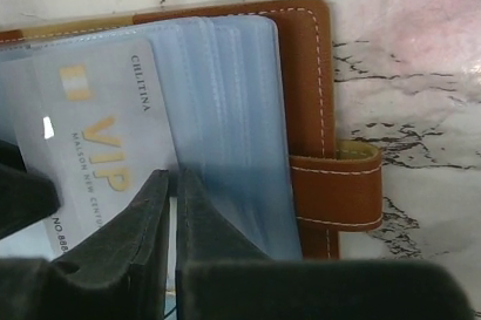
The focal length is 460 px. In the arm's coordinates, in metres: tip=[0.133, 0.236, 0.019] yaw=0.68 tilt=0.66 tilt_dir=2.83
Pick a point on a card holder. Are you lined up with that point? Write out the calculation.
Card holder: pixel (336, 176)
Where the gripper would land if it went straight down: (187, 169)
Gap right in the picture ≈ 0.049 m
Gap up in the picture ≈ 0.012 m
Picture right, in the arm's axes = (cos(yaw), sin(yaw)) = (cos(0.68), sin(0.68)) = (0.778, 0.629)
Picture up, in the arm's axes = (-sin(yaw), cos(yaw)) = (-0.629, 0.778)
Move = gap right * picture right + gap up * picture up = 0.049 * (0.778, 0.629) + 0.012 * (-0.629, 0.778) = (0.031, 0.040) m
Goal = tip + move = (0.133, 0.236) + (0.031, 0.040) = (0.164, 0.276) m
Length of the move = sqrt(0.031^2 + 0.040^2) = 0.051 m
Lined up (within 0.02 m)? 0.051 >= 0.02, so no
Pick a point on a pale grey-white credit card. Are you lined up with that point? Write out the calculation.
Pale grey-white credit card: pixel (86, 101)
Where the gripper would land if it went straight down: (187, 169)
Gap right in the picture ≈ -0.028 m
Gap up in the picture ≈ 0.025 m
Picture right, in the arm's axes = (cos(yaw), sin(yaw)) = (cos(0.68), sin(0.68)) = (0.778, 0.629)
Picture up, in the arm's axes = (-sin(yaw), cos(yaw)) = (-0.629, 0.778)
Move = gap right * picture right + gap up * picture up = -0.028 * (0.778, 0.629) + 0.025 * (-0.629, 0.778) = (-0.038, 0.002) m
Goal = tip + move = (0.133, 0.236) + (-0.038, 0.002) = (0.095, 0.238) m
Length of the move = sqrt((-0.038)^2 + 0.002^2) = 0.038 m
Lined up (within 0.02 m)? 0.038 >= 0.02, so no
